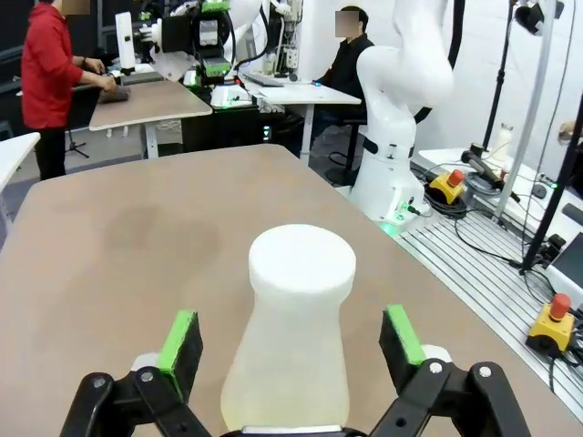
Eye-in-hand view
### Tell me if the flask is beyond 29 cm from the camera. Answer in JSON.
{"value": false}

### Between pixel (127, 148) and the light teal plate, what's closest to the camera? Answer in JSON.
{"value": null}

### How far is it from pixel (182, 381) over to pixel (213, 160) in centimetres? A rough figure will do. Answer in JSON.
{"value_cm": 61}

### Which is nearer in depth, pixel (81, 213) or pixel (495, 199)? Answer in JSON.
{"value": "pixel (81, 213)"}

